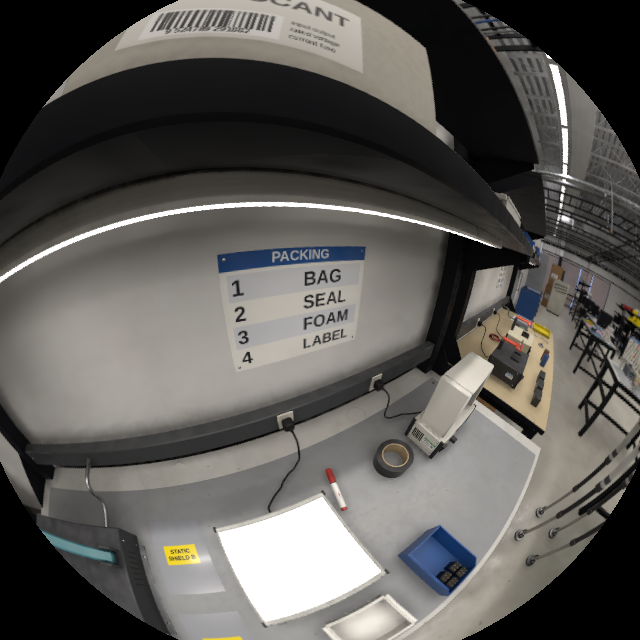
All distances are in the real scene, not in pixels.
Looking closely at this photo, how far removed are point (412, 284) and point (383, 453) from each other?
0.573m

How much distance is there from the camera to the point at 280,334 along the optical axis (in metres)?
0.497

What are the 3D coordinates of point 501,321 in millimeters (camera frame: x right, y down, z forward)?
(1731, 14, 1488)

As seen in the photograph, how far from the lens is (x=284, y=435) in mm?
601

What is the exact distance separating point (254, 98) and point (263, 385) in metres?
0.573

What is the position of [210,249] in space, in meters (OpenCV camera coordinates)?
(-0.203, -0.131, 0.340)

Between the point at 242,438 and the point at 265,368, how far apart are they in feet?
0.672

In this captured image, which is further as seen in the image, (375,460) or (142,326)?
(375,460)

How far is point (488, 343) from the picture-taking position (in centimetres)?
113.6

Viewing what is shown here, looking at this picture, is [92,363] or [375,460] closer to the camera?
[92,363]

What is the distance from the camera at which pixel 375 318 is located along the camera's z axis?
2.145 ft

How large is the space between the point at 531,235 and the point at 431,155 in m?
2.734

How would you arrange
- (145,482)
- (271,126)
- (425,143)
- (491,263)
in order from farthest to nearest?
(491,263), (145,482), (425,143), (271,126)

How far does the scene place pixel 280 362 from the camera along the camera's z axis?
53.3 cm

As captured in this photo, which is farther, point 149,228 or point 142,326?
point 142,326

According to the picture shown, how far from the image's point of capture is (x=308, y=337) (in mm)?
544

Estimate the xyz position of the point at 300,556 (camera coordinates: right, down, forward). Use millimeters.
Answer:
(-37, 453, 217)

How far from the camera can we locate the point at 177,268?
32.0cm

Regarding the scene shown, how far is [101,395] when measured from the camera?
29.1 centimetres

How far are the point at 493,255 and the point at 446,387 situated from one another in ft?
1.707

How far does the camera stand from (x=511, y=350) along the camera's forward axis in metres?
0.866

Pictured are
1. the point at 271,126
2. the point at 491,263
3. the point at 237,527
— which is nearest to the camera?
the point at 271,126

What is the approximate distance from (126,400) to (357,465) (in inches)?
25.72
